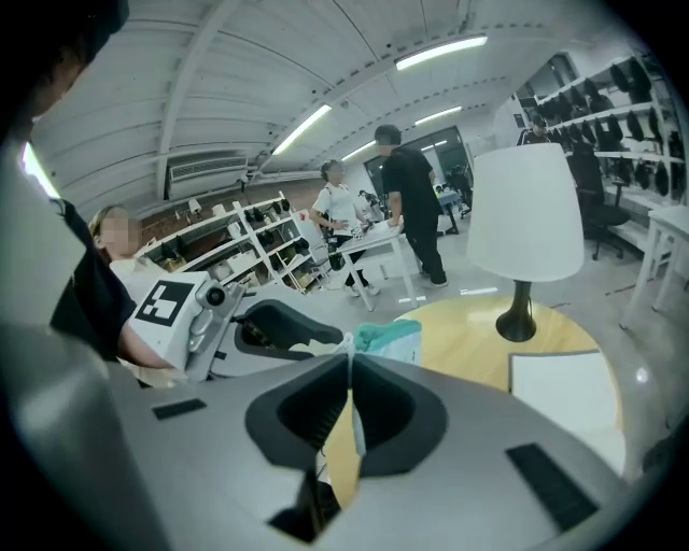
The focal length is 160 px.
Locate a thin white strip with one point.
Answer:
[352,414]

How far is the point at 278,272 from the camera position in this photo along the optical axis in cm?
268.0

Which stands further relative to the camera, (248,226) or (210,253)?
(248,226)

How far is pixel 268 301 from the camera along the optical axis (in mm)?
146

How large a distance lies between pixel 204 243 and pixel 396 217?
115.82 inches

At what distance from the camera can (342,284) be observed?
111.62 inches

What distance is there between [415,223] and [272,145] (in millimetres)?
3066

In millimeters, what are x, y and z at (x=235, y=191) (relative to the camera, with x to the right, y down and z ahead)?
(-2383, -1701, 2707)

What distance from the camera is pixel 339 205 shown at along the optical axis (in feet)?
5.34

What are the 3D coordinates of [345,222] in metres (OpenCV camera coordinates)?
(-0.066, -0.549, 1.680)

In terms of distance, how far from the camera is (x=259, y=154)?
2.51 m

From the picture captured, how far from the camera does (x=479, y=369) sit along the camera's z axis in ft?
0.85

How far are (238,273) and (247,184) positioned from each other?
2.01 m

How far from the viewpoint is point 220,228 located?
2.35 metres

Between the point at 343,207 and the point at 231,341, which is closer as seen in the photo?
the point at 231,341

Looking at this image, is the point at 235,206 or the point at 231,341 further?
the point at 235,206

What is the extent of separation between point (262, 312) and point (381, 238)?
1.22m

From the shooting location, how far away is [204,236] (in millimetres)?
2119
